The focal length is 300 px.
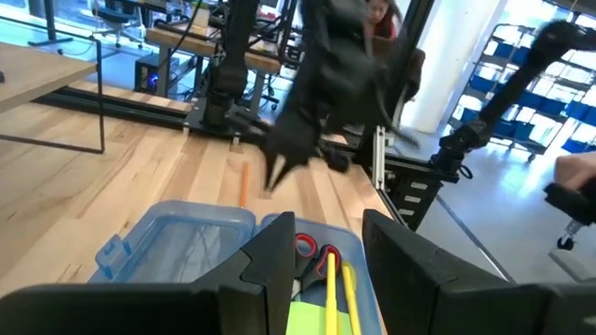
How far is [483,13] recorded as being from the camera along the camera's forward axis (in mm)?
3729

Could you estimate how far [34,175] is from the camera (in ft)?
1.353

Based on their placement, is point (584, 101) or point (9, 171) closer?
point (9, 171)

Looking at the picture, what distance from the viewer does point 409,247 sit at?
7.5 cm

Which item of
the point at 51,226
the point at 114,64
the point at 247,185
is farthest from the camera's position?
the point at 114,64

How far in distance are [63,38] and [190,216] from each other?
13.112 feet

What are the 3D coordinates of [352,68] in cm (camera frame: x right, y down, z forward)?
(5.9, -10.7, 32.7)

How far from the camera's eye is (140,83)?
2300 mm

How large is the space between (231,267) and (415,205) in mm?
828

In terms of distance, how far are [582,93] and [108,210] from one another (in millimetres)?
5784

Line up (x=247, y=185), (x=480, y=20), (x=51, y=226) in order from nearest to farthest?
(x=51, y=226)
(x=247, y=185)
(x=480, y=20)

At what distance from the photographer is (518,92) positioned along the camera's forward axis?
2.127ft

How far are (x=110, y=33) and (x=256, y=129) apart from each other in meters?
3.938

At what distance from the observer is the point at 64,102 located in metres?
0.602

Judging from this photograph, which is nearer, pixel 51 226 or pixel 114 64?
pixel 51 226

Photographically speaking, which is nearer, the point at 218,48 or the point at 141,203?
the point at 141,203

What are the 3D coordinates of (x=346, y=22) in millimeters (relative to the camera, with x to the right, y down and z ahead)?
(53, -158, 332)

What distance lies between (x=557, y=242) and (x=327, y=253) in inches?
128.78

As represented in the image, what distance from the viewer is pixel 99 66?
1.465ft

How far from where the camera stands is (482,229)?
2.533 m

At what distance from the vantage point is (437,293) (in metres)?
0.058

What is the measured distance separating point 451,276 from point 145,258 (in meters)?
0.356

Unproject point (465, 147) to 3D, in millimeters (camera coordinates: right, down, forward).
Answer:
(422, -50, 761)
